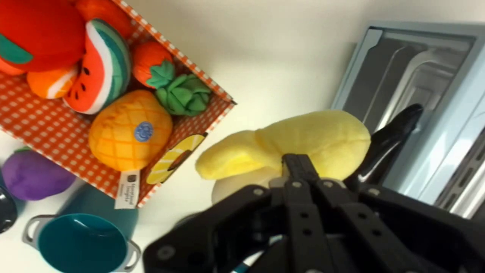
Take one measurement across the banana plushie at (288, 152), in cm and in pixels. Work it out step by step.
Real size ≈ 11.2 cm
Edges: (196, 169), (370, 138)
Size in the image = √((370 - 196)² + (169 - 138)²) = 177 px
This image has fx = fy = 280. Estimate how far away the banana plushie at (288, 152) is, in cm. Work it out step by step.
Distance from the camera = focal length × real size / size in the image = 280 × 11.2 / 177 = 17.7 cm
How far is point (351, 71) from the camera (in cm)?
36.1
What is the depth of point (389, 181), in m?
0.226
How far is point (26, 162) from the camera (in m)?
0.358
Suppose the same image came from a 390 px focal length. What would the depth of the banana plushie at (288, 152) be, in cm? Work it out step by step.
Distance from the camera = focal length × real size / size in the image = 390 × 11.2 / 177 = 24.7 cm
